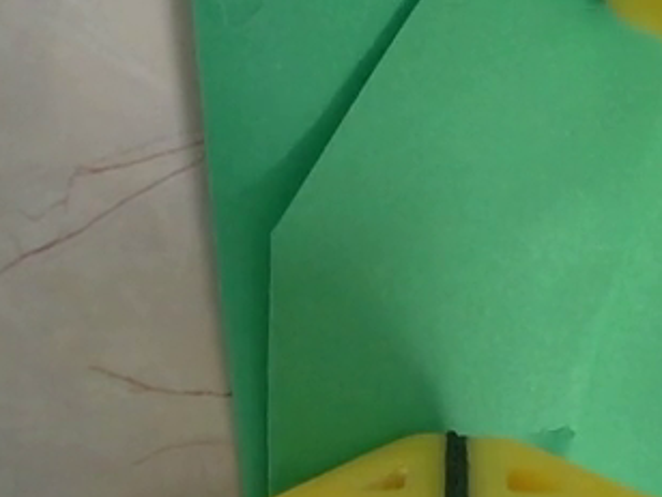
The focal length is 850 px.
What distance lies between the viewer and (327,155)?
79 millimetres

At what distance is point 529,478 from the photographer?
81mm

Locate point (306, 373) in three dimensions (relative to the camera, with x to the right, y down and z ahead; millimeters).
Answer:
(-2, 12, 84)

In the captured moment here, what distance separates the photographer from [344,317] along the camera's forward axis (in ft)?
0.28

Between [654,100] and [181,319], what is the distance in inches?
2.37

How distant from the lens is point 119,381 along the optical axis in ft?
0.26

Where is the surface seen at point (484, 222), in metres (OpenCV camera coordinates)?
(0.017, -0.003, 0.089)

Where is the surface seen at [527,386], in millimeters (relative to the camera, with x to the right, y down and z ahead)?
(23, 16, 98)

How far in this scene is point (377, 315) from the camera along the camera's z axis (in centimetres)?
8.6

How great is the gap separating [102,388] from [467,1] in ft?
0.16

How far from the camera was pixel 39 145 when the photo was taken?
0.07 metres

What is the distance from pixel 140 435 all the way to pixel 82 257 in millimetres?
18

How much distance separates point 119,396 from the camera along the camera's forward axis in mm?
79

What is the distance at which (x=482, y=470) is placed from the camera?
8.2 cm

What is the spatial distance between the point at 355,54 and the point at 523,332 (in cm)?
3.8

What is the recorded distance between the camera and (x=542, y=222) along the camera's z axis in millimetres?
93
